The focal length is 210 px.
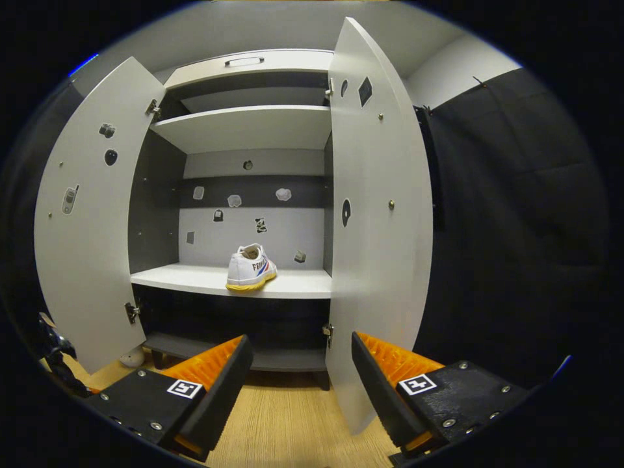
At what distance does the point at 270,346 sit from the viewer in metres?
0.442

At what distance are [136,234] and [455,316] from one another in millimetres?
1218

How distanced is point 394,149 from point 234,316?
2.210 feet

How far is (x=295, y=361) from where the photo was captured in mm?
383

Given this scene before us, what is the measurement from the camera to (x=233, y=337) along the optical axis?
1.520 feet

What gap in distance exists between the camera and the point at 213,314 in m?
0.591

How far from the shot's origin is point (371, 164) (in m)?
0.199

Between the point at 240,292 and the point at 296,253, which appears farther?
the point at 296,253

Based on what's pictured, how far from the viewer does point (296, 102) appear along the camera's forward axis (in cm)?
57.9

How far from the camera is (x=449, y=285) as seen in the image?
76.9 cm

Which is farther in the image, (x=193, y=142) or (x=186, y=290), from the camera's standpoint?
(x=193, y=142)

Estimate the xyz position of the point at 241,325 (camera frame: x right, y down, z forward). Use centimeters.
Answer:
(-20.8, 31.1, 54.3)

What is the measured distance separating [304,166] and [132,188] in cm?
53.1

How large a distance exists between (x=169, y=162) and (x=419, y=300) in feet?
2.399

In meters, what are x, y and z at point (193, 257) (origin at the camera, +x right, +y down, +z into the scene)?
(-0.411, 0.090, 0.634)

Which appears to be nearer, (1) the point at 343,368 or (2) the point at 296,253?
(1) the point at 343,368

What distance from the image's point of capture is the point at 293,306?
634 millimetres
